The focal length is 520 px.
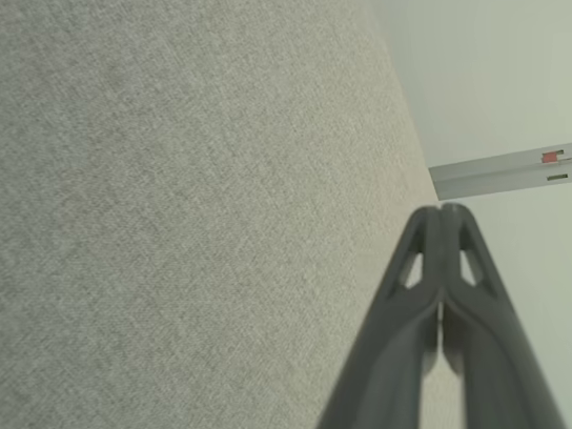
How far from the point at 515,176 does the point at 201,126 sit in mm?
717

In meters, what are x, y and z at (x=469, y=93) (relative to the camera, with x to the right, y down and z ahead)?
(0.284, -0.193, 0.759)

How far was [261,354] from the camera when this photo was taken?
0.815 ft

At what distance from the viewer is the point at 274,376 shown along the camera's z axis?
254mm

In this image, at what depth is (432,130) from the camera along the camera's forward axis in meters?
0.82

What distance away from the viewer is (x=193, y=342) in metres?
0.22

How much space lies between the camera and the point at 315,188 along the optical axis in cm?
30.1

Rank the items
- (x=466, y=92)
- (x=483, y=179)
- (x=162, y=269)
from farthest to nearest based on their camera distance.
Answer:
(x=483, y=179)
(x=466, y=92)
(x=162, y=269)

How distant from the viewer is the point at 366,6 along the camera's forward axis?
41.1cm

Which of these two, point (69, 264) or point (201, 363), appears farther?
point (201, 363)

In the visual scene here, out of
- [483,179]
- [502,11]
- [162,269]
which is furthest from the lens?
[483,179]

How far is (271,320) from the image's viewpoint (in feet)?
0.84

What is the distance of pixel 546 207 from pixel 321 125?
0.67 meters

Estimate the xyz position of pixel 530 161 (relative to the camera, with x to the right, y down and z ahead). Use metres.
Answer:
(0.403, -0.089, 0.786)

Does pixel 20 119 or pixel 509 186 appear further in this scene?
pixel 509 186

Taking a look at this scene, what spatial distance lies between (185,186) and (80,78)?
5.4cm

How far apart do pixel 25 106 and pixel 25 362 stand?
7.6cm

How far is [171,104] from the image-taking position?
22.1 centimetres

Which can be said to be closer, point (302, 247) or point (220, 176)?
point (220, 176)

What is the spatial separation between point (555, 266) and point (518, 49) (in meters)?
0.43

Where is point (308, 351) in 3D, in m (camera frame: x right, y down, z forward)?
(0.013, 0.071, 0.277)

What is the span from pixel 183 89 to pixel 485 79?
25.03 inches

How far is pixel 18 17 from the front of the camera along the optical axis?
6.90 inches
